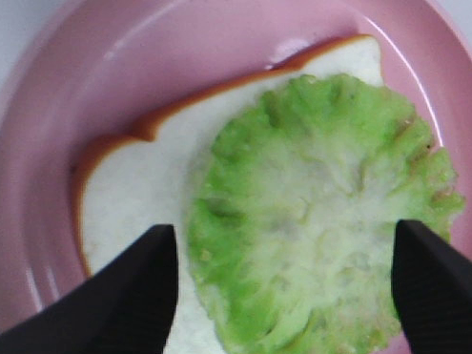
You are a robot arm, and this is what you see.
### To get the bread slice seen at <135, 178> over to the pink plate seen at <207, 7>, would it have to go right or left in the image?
right

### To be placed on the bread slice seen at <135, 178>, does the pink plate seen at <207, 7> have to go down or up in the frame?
down

